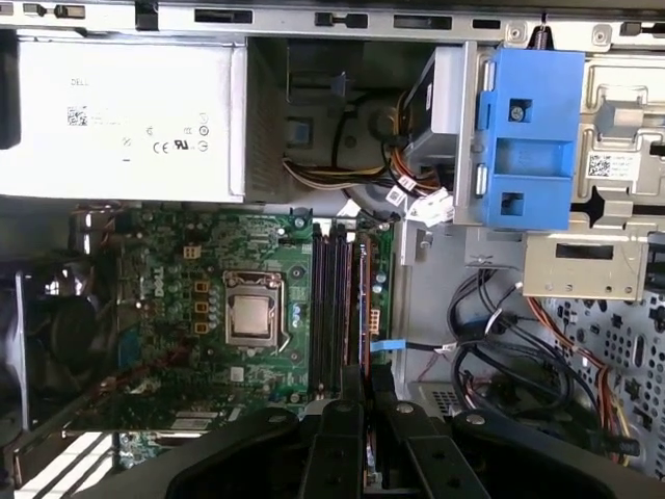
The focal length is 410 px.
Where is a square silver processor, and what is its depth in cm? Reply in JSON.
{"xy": [255, 293], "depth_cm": 35.6}
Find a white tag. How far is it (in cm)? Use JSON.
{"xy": [604, 165], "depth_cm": 19.9}
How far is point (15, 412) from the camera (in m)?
0.237
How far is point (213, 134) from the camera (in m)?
0.205
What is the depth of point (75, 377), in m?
0.268
